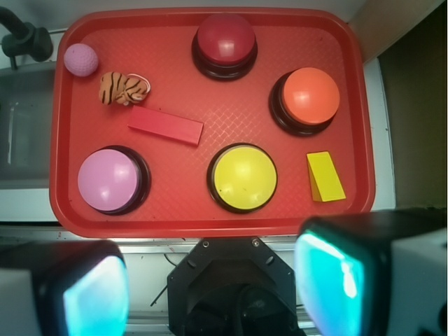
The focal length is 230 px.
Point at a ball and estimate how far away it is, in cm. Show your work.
Position in the image: (81, 59)
Edge pixels: (64, 60), (98, 60)
Apparent size = 98 - 64 = 34 px
Physical size ≈ 4.0 cm
Distance = focal length * physical size / apparent size = 230 * 4.0 / 34 = 27.1 cm
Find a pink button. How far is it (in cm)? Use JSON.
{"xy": [110, 180], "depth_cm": 25.7}
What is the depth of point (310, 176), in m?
0.29
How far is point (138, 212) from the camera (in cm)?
28.6
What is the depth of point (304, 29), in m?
0.31
